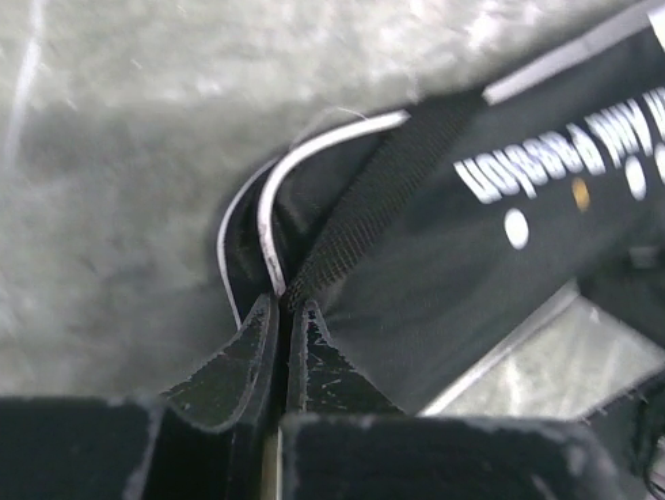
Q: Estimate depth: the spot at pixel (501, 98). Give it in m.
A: About 0.221 m
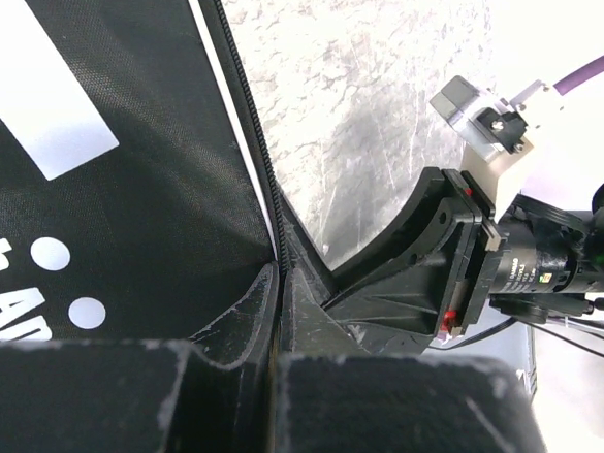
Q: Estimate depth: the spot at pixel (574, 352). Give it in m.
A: About 0.815 m
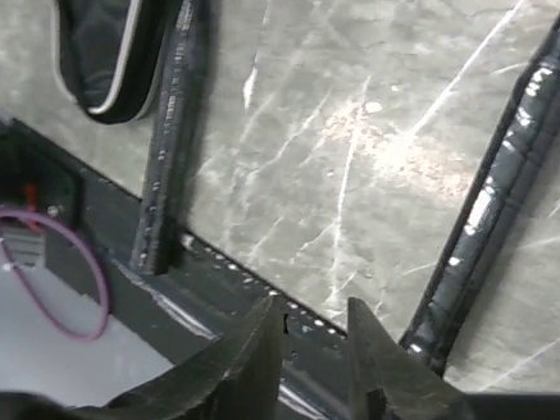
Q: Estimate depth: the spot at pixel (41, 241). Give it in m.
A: About 0.511 m
